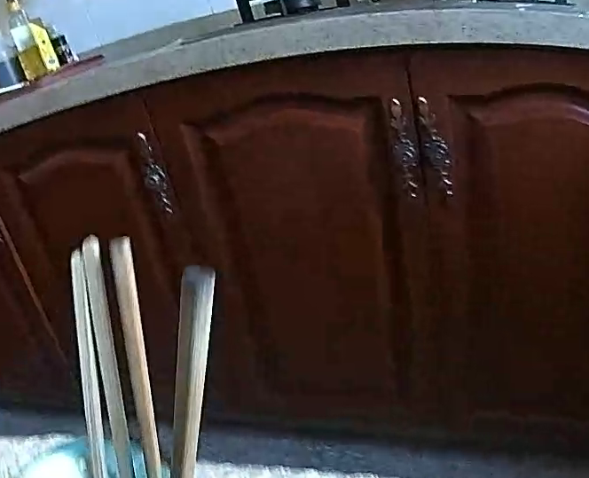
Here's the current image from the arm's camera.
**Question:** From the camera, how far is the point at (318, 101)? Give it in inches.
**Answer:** 30.7 in

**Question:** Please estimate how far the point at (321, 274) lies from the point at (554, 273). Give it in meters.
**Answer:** 0.383 m

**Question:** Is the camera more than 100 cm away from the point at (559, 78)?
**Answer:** No

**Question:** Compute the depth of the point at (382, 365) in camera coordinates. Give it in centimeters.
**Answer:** 95.8 cm

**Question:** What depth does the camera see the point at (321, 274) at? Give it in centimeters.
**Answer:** 90.6 cm

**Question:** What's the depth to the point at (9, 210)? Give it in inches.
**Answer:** 38.8 in

